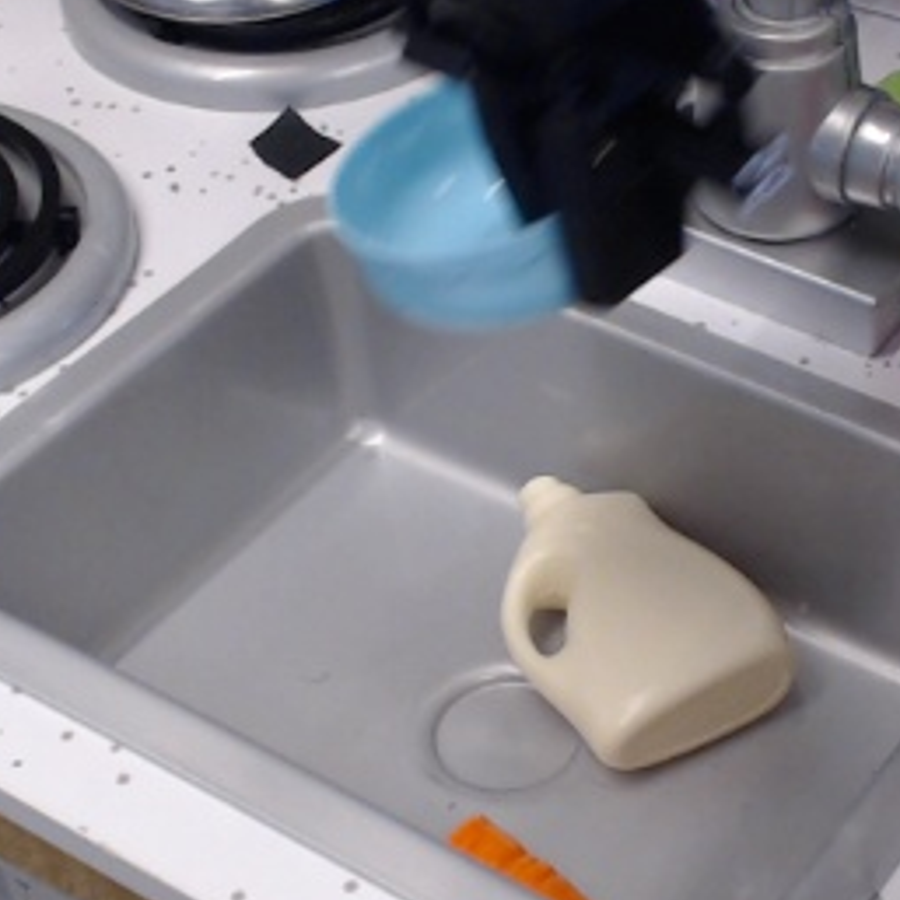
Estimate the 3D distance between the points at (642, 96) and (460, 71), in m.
0.039
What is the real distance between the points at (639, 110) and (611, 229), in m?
0.025
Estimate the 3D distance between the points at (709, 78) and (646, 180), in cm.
5.6
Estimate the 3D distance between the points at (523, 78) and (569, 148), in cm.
2.3
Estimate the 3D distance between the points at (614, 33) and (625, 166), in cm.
2.8
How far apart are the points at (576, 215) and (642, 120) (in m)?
0.026
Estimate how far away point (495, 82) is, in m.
0.421
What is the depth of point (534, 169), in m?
0.433
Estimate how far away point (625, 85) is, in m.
0.403
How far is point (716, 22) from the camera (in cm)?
39.1
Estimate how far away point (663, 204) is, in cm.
44.0
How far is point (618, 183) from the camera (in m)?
0.413
